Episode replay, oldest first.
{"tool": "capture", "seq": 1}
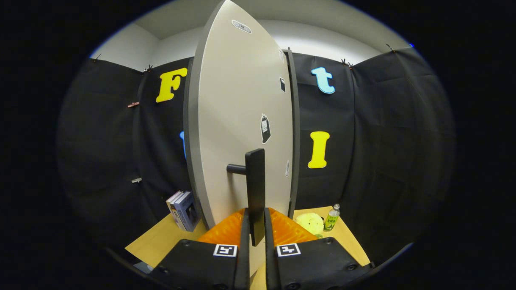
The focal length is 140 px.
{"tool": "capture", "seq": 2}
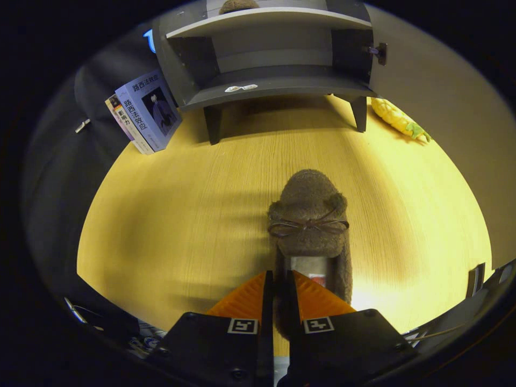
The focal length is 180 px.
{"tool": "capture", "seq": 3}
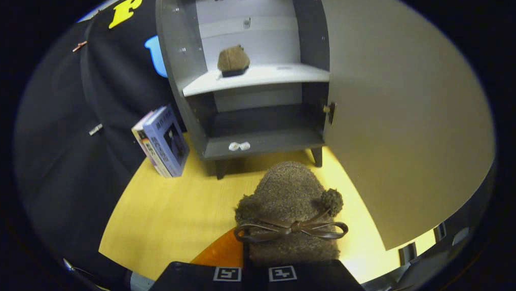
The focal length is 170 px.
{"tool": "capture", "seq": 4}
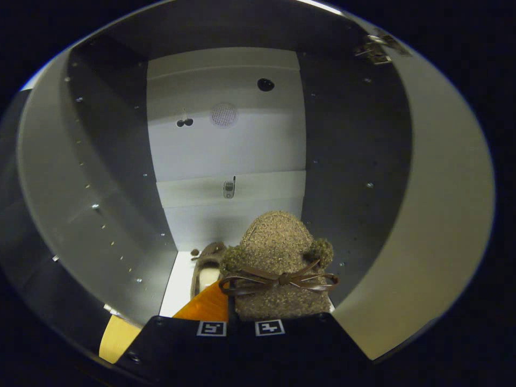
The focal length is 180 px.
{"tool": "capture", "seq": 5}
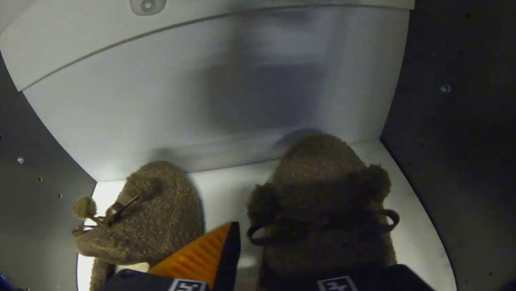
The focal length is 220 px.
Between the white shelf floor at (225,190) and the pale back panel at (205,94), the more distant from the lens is the white shelf floor.
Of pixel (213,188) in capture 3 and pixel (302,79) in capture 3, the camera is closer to pixel (302,79) in capture 3.
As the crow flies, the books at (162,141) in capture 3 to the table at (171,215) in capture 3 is 10.2 inches.
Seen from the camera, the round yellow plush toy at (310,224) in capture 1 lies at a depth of 21.4 inches.
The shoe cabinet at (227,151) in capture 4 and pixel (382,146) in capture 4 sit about 11.7 inches from each other.
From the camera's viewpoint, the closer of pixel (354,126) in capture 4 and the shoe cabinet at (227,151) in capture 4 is pixel (354,126) in capture 4.
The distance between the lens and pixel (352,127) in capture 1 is 36.8 inches.
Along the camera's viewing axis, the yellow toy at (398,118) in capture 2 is 11.5 inches out.
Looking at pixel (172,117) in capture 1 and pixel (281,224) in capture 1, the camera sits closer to pixel (281,224) in capture 1.
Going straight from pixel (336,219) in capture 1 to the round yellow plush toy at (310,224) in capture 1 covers 6.0 inches.
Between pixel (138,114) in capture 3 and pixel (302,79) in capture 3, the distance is 30.1 inches.
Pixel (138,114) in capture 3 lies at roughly 26.0 inches from the camera.
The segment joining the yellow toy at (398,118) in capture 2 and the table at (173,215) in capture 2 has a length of 21.9 inches.
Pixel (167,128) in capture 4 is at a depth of 12.6 inches.
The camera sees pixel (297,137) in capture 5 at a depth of 7.9 inches.
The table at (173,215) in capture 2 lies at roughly 11.6 inches from the camera.
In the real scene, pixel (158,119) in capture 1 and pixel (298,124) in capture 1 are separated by 35.9 inches, point to point.
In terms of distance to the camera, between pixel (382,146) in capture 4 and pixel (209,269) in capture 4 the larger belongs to pixel (209,269) in capture 4.
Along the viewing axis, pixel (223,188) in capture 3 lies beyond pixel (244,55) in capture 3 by 5.8 inches.
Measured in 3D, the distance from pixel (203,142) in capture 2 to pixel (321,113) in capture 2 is 12.6 inches.
